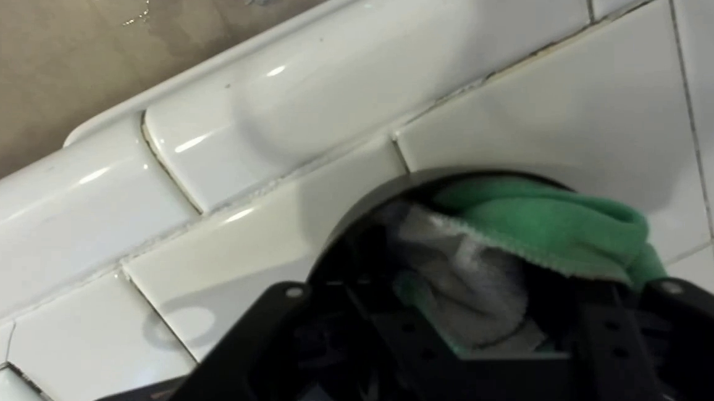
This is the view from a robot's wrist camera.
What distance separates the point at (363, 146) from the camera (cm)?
16.5 cm.
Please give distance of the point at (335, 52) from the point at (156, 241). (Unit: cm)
9.4 cm.
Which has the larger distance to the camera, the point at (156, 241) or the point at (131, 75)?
The point at (131, 75).
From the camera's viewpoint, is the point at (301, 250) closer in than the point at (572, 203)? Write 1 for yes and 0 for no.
0
